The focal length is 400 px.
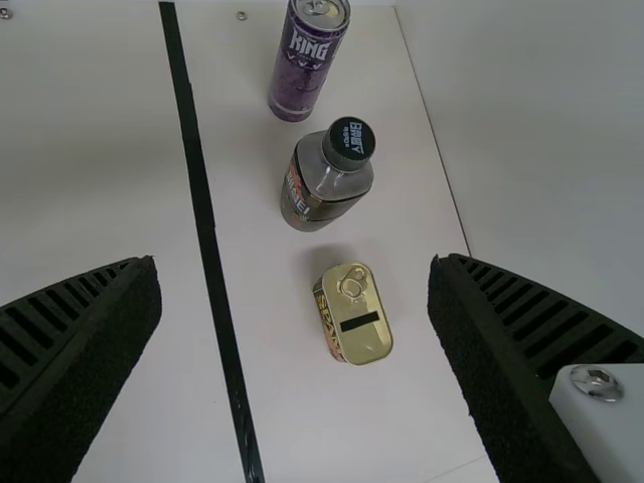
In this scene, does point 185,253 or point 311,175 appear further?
point 185,253

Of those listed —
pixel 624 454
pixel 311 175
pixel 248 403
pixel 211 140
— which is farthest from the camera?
pixel 211 140

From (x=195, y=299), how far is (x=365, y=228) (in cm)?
20.7

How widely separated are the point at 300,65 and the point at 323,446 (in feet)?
1.249

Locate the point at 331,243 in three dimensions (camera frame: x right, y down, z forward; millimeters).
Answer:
(10, 2, 456)

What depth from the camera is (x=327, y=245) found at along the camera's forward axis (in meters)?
0.455

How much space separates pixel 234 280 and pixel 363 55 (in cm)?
34.9

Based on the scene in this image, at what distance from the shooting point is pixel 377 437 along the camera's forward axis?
1.362ft

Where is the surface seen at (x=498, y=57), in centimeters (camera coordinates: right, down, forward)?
(18.6, -19.4, 41.4)

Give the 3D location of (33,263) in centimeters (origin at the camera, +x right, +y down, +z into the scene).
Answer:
(-27.6, 2.1, 37.3)

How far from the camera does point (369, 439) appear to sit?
41.2cm

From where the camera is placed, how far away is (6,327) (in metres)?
0.074

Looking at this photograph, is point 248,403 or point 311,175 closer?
point 311,175

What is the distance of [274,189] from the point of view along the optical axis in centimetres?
45.4

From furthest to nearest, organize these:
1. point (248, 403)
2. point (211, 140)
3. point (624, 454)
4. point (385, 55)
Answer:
point (385, 55)
point (211, 140)
point (248, 403)
point (624, 454)

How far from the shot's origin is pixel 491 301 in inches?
3.34

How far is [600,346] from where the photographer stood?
69mm

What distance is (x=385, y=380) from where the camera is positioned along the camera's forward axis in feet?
1.419

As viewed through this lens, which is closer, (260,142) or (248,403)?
(248,403)

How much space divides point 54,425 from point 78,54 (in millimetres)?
496

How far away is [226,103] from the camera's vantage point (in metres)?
0.466

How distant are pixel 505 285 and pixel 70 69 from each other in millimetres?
505

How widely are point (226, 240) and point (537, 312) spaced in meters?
0.378
